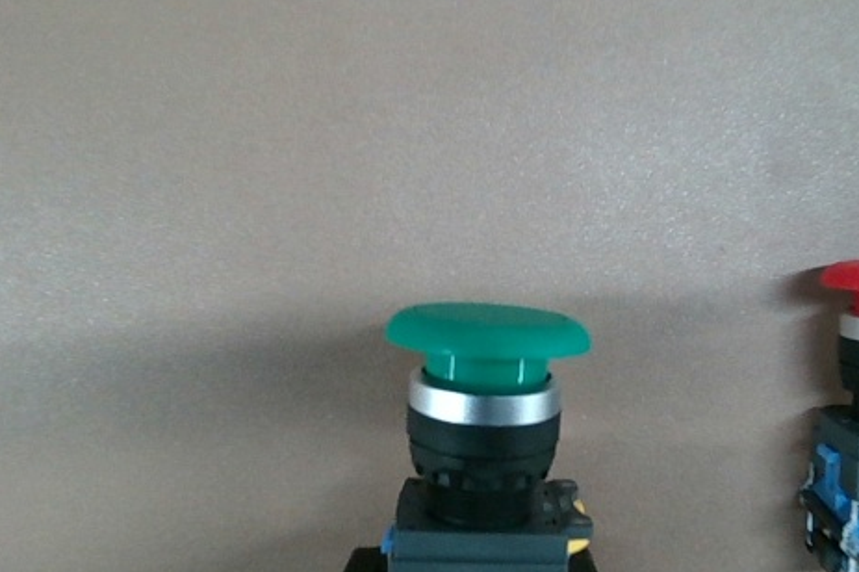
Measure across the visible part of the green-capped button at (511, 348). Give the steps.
Real size ≈ 3.4 cm
Edges: (407, 348), (589, 348)
Size in the image = 589 − 407 = 182 px
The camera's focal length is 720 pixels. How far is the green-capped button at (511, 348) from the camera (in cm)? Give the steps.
Distance from the camera = focal length × real size ÷ size in the image = 720 × 3.4 ÷ 182 = 13.5 cm
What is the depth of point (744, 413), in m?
0.185
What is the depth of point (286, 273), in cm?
18.5
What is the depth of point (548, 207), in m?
0.181
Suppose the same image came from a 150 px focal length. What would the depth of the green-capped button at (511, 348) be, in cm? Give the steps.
Distance from the camera = focal length × real size ÷ size in the image = 150 × 3.4 ÷ 182 = 2.8 cm
